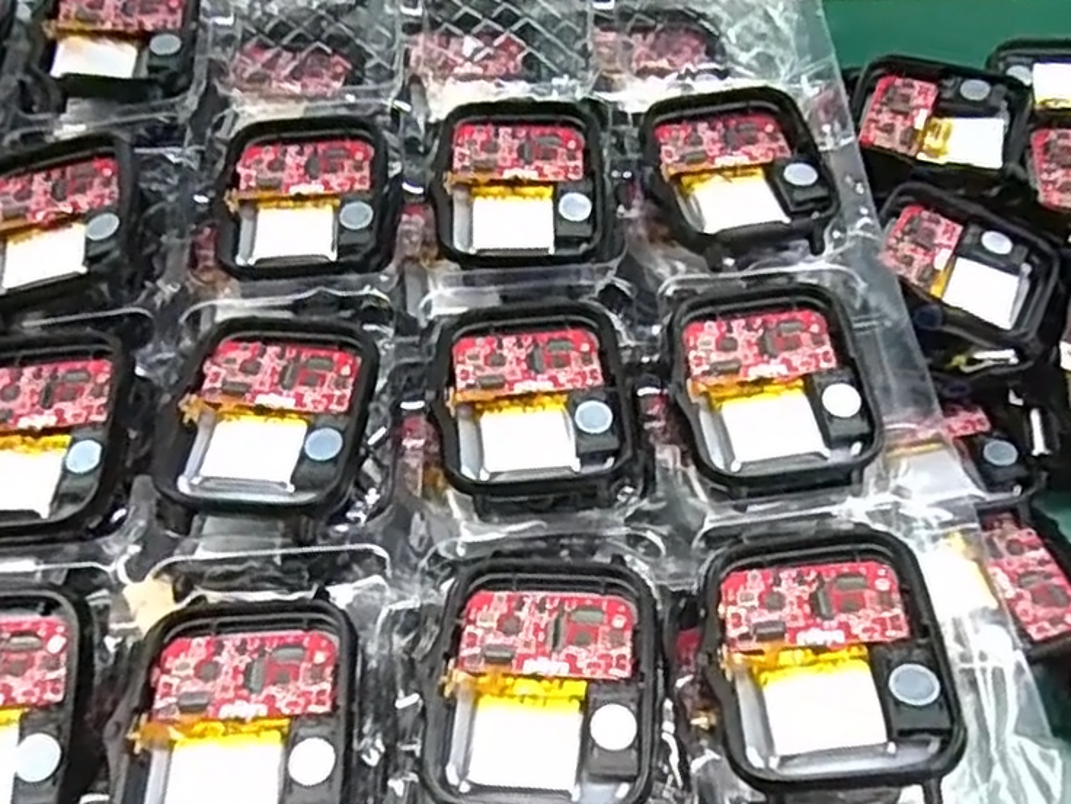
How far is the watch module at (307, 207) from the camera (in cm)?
21.3
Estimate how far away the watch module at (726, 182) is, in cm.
21.1
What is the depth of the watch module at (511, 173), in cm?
21.4
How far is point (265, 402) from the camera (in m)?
0.179
